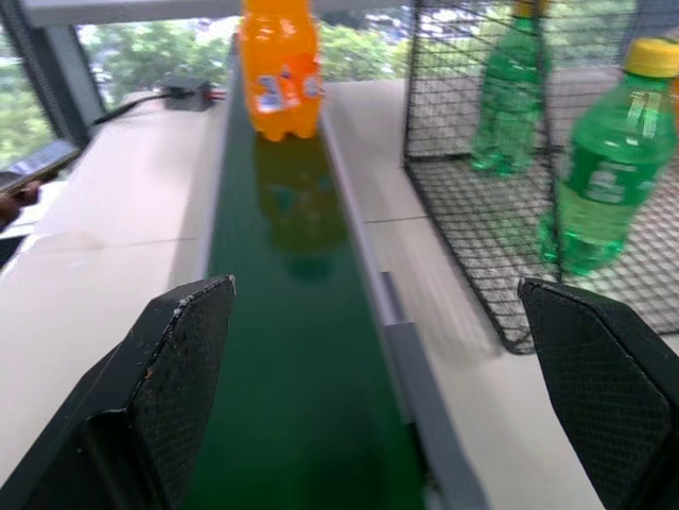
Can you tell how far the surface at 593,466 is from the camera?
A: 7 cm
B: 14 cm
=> A
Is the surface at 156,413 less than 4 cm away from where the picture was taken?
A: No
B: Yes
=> A
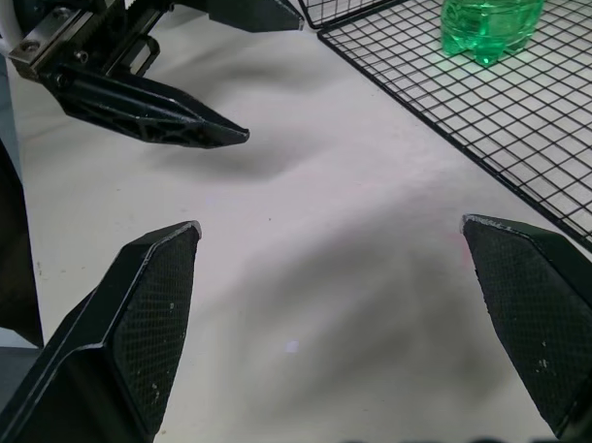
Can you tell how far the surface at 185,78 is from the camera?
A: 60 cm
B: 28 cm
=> B
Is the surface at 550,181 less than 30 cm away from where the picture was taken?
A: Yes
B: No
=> A
